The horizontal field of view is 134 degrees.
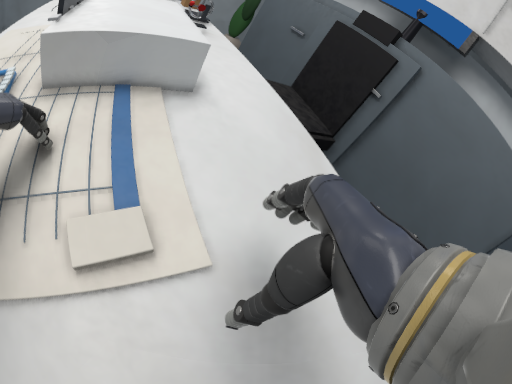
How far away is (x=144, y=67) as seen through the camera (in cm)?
36.3

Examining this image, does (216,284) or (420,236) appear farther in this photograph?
(420,236)

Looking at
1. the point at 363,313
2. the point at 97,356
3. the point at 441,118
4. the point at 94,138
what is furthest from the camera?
the point at 441,118

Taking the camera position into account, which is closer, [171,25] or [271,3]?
[171,25]

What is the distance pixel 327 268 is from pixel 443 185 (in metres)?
1.124

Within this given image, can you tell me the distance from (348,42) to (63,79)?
1.376m

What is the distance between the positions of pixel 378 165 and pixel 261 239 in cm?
103.5

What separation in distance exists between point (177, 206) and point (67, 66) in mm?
370

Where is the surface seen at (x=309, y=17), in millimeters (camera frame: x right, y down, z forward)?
(394, -1284, 1223)

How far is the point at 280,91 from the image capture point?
4.190ft

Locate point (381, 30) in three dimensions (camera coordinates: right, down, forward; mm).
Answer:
(705, -908, 852)

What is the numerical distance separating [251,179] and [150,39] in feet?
1.127

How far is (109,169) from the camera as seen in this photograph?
0.855 ft

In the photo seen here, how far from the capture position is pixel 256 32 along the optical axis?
67.29 inches

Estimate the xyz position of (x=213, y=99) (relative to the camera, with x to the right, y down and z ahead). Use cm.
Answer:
(-10.4, -22.6, 49.7)

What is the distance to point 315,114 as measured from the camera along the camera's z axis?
4.305ft

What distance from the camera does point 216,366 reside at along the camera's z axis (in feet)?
0.616

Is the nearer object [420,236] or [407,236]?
[407,236]

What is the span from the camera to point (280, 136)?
1.742 ft

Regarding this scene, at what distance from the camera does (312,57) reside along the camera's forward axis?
125.4 centimetres

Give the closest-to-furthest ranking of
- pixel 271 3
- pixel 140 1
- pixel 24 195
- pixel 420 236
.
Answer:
pixel 24 195 < pixel 140 1 < pixel 420 236 < pixel 271 3

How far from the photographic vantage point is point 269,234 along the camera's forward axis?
0.336 meters

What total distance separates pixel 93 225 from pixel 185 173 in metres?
0.164
